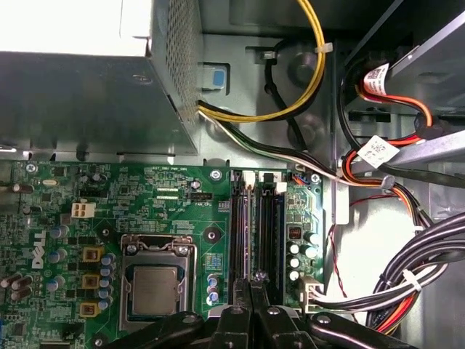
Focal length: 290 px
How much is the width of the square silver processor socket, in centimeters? 3.1
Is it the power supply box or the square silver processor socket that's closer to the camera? power supply box
